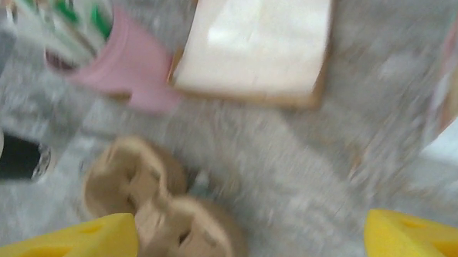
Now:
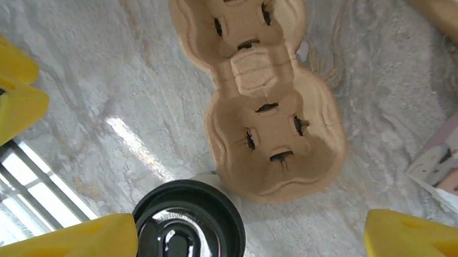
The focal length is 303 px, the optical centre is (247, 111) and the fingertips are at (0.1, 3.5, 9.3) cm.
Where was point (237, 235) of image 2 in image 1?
out of view
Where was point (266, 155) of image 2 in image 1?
out of view
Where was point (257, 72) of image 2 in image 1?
[148, 219]
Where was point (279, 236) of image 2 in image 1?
out of view
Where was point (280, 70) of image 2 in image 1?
[166, 209]
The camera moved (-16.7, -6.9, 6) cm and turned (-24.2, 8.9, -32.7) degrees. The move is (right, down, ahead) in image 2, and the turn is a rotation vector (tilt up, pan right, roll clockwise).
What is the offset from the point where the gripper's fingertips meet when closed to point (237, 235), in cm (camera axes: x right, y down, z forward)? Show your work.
Match in image 1: out of view, so can't triangulate
Depth ≈ 21.5 cm
Right of the camera = (x − centre x) × depth / focal length = (237 − 247) × 21.5 / 303 = -0.7 cm
Down from the camera = (y − centre y) × depth / focal length = (235 − 111) × 21.5 / 303 = 8.8 cm
From the fingertips = (right, down, depth) − fingertips = (-0.7, 8.8, 21.5) − (0.1, 3.5, 9.3) = (-0.8, 5.3, 12.2) cm
Between the fingers? no
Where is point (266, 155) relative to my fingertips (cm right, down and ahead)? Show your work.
Match in image 1: out of view, so can't triangulate
Depth ≈ 28.2 cm
Right of the camera = (x − centre x) × depth / focal length = (266 − 247) × 28.2 / 303 = 1.8 cm
Down from the camera = (y − centre y) × depth / focal length = (155 − 111) × 28.2 / 303 = 4.1 cm
From the fingertips = (right, down, depth) − fingertips = (1.8, 4.1, 28.2) − (0.1, 3.5, 9.3) = (1.7, 0.6, 18.9) cm
Between the fingers? no
